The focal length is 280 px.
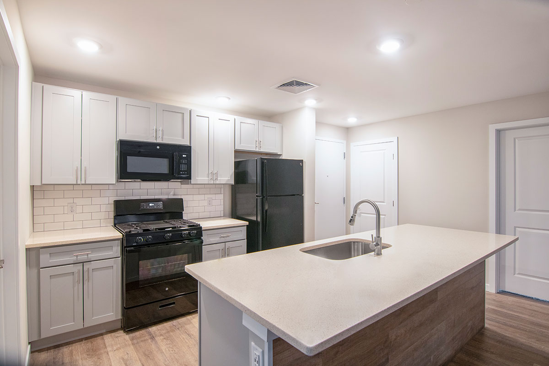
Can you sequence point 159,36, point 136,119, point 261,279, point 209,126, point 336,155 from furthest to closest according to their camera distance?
point 336,155
point 209,126
point 136,119
point 159,36
point 261,279

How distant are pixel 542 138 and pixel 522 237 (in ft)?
3.81

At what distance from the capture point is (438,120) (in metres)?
3.98

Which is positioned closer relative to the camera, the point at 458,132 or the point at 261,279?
the point at 261,279

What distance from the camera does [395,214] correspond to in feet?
14.7

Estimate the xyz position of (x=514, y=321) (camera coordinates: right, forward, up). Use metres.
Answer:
(2.34, 2.76, -1.35)

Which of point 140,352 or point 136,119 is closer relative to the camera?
point 140,352

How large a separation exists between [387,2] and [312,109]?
90.1 inches

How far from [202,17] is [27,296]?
245 centimetres

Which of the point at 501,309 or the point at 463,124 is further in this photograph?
the point at 463,124

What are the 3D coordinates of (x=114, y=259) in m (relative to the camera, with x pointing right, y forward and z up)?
(-1.44, 2.56, -0.69)

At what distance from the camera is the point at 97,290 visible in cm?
249

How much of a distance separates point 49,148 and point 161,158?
0.95 meters

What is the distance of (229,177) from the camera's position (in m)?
3.67

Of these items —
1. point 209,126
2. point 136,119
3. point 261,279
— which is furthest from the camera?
point 209,126

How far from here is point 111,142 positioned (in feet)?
9.18

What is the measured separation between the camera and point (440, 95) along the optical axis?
3.25m

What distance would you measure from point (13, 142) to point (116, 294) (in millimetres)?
1562

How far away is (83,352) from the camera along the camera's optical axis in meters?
2.28

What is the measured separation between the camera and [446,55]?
86.7 inches

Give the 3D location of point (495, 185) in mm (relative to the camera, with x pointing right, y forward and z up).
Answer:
(2687, 3445, -31)

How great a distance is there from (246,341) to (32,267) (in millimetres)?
2047

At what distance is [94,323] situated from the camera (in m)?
2.47
